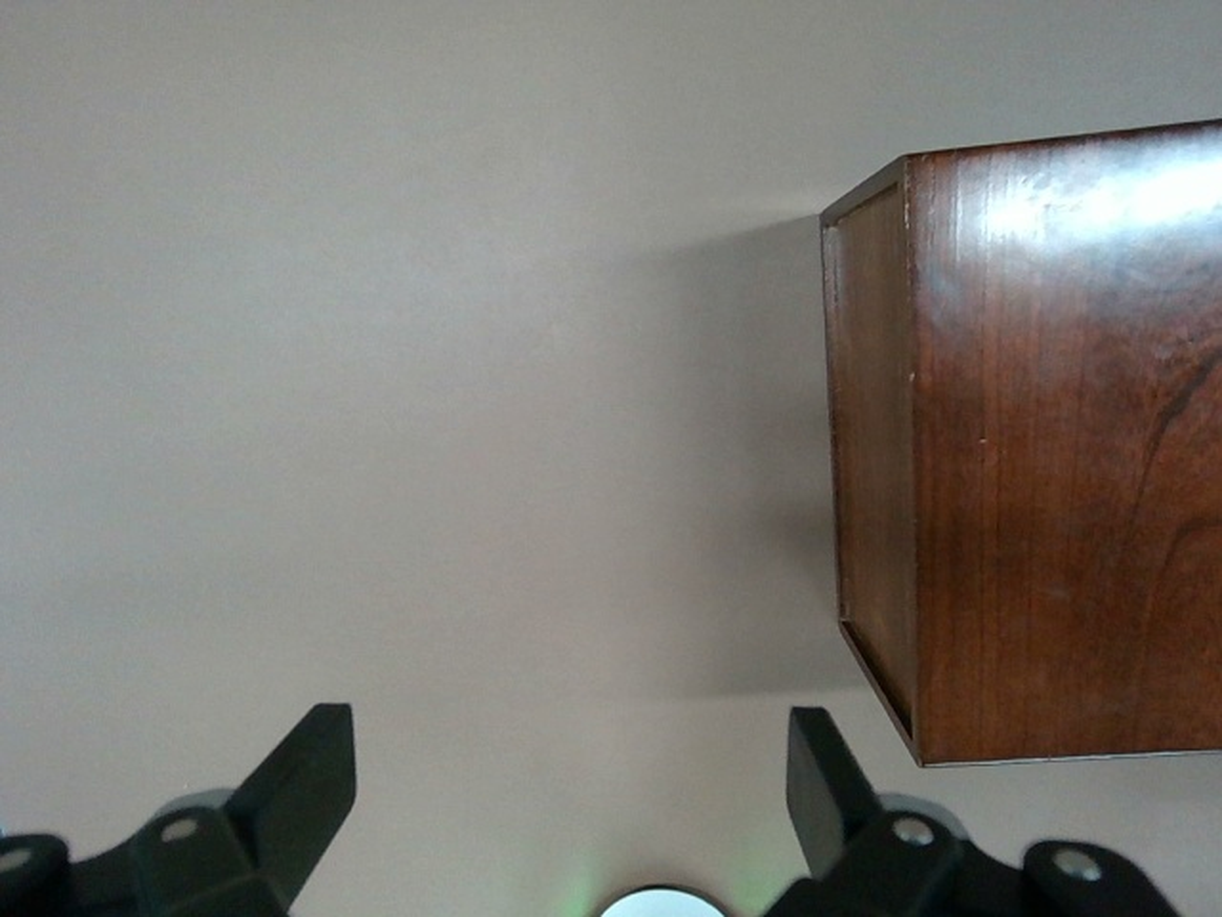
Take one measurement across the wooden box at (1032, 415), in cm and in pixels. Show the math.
True span ≈ 33.8 cm
Endpoints: (1019, 143), (1049, 756)
Span in pixels = √((1049 − 1019)² + (756 − 143)²) = 614 px
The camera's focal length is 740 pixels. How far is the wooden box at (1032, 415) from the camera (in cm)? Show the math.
Depth = focal length × true span / span in pixels = 740 × 33.8 / 614 = 40.7 cm
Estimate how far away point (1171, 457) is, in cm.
39.0
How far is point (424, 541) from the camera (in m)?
0.65
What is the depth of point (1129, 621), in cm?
40.8
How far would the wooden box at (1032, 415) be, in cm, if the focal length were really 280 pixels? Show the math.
Depth = focal length × true span / span in pixels = 280 × 33.8 / 614 = 15.4 cm
